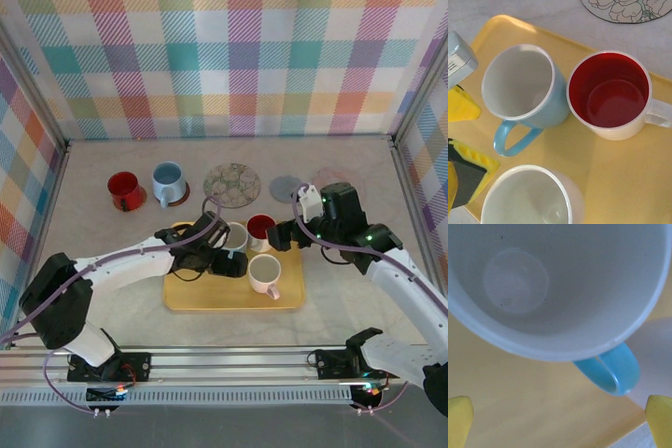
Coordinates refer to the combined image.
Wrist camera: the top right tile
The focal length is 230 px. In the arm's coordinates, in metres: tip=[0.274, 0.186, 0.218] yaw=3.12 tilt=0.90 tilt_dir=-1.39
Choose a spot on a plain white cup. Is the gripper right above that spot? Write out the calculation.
Plain white cup: pixel (529, 203)
Where the gripper would land: (612, 182)
Offset right in the image ≈ -0.090 m
Offset up in the image ≈ -0.021 m
Image right, in the arm's axes = (cos(yaw), sin(yaw)) = (cos(3.12), sin(3.12)) = (-1.000, 0.022)
Image up, in the arm's axes = (-sin(yaw), cos(yaw)) = (-0.022, -1.000)
Move = offset right · image right + offset up · image up = -0.090 · (-1.000, 0.022) + (-0.021) · (-0.022, -1.000) = (0.090, 0.019) m
Target = tip + move = (0.274, 0.186) + (0.090, 0.019) = (0.364, 0.205) m
Distance to move = √(0.090² + 0.019²) = 0.092 m
Lined up (within 0.02 m)? 0.092 ≥ 0.02, so no
